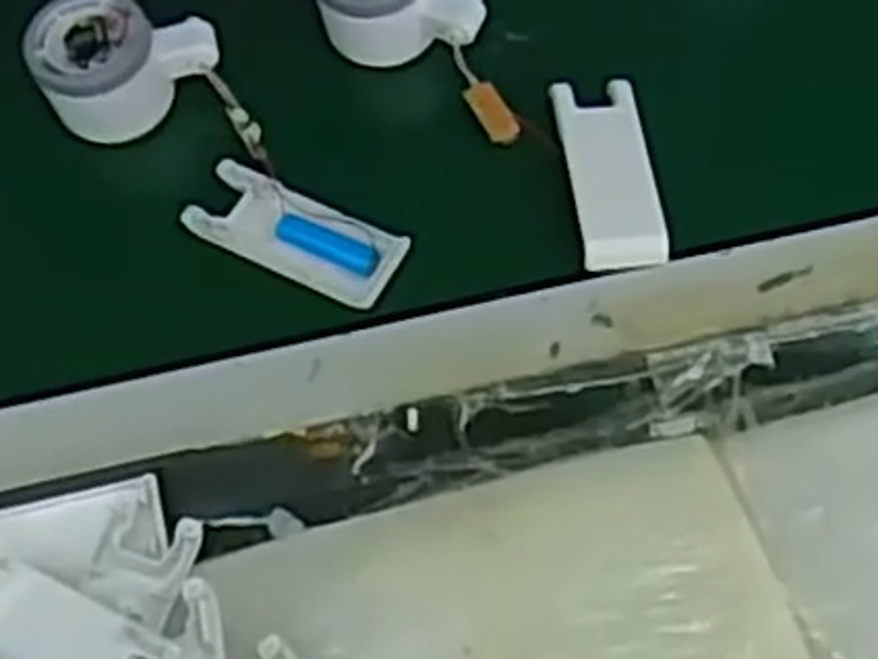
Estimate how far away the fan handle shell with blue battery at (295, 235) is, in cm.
62.5
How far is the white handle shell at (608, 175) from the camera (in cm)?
63.3
